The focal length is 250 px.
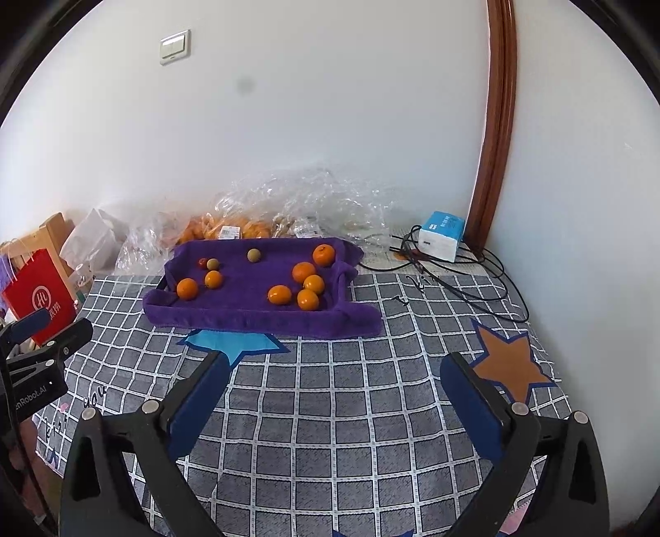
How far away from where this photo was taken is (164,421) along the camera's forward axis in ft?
0.18

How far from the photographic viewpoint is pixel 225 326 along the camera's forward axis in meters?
0.34

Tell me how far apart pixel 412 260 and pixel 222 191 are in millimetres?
460

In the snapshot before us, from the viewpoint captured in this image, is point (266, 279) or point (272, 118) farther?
point (272, 118)

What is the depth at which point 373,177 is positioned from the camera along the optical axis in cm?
58.0

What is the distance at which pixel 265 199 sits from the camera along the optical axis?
1.832 feet

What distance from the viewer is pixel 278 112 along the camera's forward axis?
0.48 meters

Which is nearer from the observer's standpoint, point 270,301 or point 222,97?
point 270,301

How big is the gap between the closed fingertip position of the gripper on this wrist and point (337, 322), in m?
0.22

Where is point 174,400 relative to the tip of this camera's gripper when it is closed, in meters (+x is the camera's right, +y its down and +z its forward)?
(-0.055, 0.004, -0.063)

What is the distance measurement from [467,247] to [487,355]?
1.130ft

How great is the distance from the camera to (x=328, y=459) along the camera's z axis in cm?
21.8

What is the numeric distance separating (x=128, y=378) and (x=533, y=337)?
2.220 feet

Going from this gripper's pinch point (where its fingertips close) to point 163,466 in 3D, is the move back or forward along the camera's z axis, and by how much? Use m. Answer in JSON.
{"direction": "back", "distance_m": 0.090}

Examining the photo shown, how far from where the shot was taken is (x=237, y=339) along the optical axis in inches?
13.52

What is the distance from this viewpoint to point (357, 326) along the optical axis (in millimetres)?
353

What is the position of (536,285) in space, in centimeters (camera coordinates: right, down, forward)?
(43.3, 1.1, 42.0)

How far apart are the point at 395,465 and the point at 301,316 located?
22.4 cm

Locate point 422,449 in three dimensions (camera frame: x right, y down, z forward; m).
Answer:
(0.097, 0.185, 0.222)

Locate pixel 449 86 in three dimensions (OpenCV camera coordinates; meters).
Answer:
(0.276, -0.468, 0.431)

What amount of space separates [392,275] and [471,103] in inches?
19.45

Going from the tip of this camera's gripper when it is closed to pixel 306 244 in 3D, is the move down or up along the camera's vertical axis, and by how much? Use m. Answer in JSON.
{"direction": "up", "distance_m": 0.108}

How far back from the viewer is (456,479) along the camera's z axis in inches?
7.37

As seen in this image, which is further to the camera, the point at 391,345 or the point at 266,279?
the point at 266,279

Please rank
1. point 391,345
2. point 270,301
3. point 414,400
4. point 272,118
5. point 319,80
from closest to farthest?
point 414,400
point 391,345
point 270,301
point 319,80
point 272,118

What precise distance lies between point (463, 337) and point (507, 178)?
44.0 centimetres

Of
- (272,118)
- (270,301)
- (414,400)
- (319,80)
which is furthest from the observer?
(272,118)
